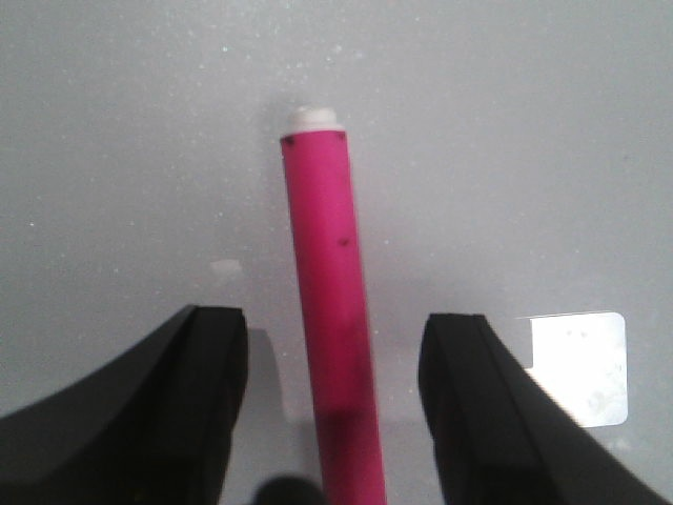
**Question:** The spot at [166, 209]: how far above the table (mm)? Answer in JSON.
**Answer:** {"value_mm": 0}

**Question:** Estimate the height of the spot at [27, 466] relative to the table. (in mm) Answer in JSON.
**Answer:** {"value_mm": 72}

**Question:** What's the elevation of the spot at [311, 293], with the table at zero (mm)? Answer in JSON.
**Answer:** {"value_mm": 15}

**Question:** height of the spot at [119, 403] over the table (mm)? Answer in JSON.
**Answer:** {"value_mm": 58}

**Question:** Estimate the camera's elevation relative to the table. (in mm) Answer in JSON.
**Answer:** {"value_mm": 130}

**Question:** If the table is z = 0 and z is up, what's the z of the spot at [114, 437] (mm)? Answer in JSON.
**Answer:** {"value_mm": 63}

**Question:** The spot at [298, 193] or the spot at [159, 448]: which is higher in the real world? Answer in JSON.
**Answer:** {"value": "spot at [159, 448]"}

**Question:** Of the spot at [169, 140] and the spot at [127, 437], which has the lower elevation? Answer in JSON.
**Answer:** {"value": "spot at [169, 140]"}

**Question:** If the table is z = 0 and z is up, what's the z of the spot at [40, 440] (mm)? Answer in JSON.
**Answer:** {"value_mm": 67}

